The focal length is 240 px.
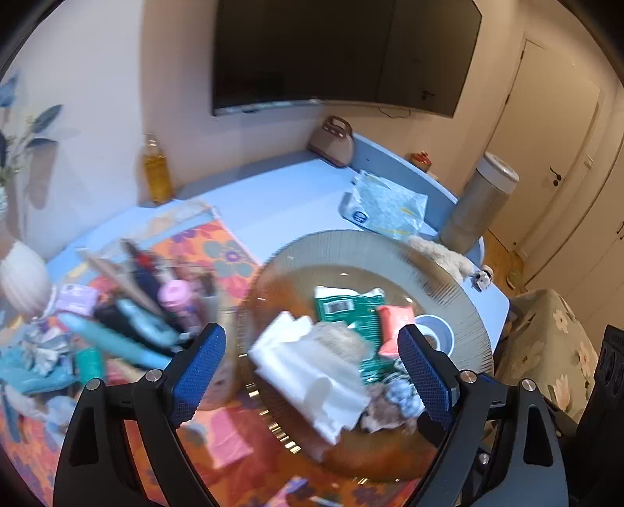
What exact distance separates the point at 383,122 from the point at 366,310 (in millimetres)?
644

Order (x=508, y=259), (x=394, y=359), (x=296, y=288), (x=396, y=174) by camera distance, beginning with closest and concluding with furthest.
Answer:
(x=394, y=359), (x=296, y=288), (x=396, y=174), (x=508, y=259)

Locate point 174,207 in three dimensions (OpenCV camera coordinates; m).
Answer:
(-0.215, -0.086, 0.331)

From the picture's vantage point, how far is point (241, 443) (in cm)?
16.3

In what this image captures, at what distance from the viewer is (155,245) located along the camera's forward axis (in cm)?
27.7

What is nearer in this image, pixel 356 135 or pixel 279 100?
pixel 279 100

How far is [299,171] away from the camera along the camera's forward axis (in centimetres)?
45.7

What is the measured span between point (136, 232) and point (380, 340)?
36.4cm

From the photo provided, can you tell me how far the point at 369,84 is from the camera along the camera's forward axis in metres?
0.366

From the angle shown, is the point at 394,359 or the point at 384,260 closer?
the point at 394,359

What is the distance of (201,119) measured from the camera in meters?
0.330

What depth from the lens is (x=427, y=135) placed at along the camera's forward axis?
85.3 centimetres

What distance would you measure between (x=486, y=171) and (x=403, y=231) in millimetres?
162

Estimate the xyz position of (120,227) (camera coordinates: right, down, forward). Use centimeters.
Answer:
(-30.6, -5.4, 29.5)

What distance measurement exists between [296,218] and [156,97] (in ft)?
1.007

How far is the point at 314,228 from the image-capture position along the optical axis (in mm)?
352

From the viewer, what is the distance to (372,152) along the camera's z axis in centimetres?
44.9
